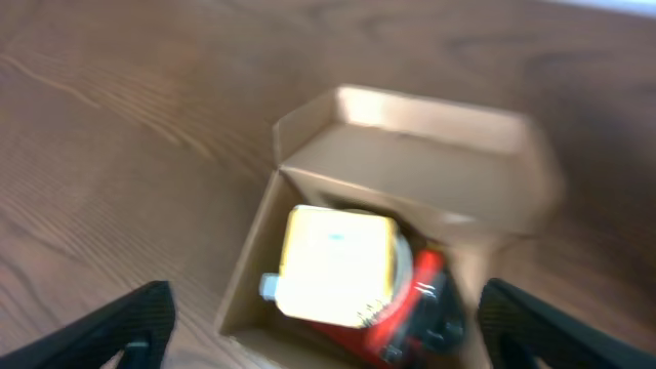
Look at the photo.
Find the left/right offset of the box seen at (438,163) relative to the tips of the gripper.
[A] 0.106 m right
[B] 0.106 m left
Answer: [A]
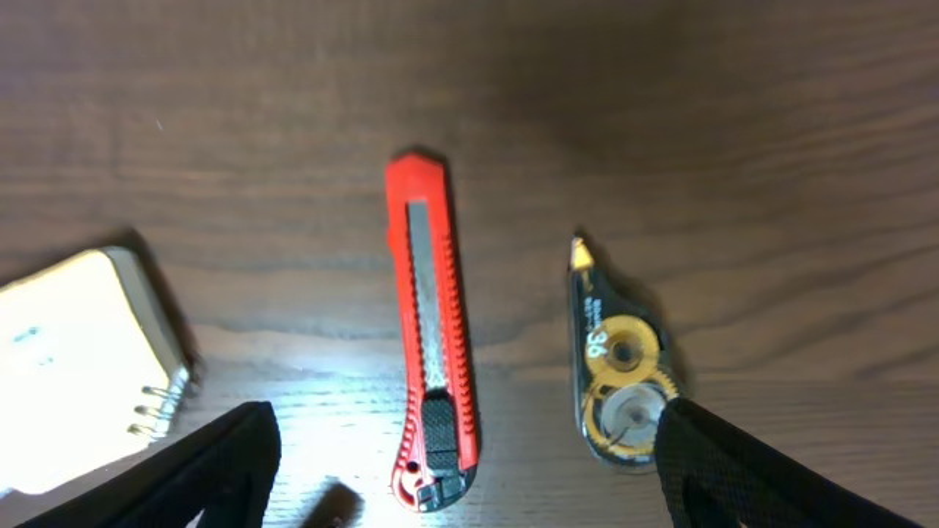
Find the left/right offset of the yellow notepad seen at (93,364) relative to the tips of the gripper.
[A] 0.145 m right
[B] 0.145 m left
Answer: [B]
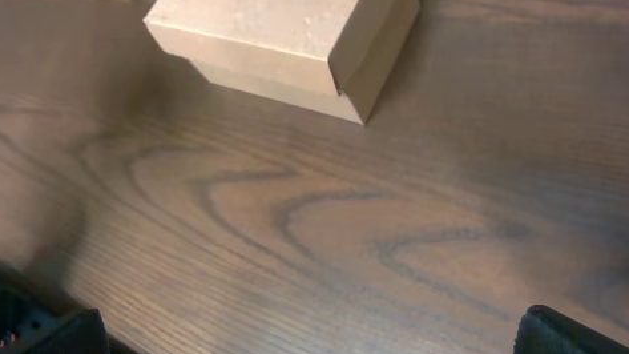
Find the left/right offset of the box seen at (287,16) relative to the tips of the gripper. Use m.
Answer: 0.018 m left.
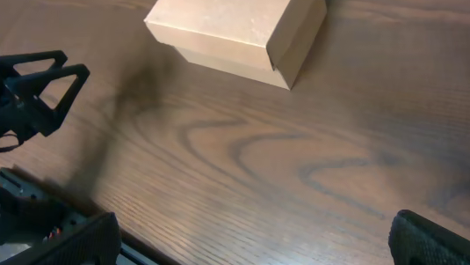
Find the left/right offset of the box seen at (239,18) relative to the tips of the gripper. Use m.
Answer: 0.017 m left.
